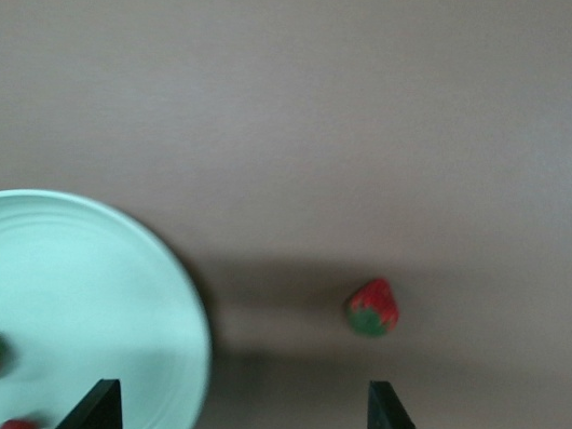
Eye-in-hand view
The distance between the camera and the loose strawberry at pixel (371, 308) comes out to two hundred forty-four millimetres.
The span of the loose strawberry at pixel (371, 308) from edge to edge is thirty millimetres.
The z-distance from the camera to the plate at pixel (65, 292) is two hundred fifty-eight millimetres.
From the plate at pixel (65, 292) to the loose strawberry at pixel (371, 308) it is one hundred eighty-seven millimetres.
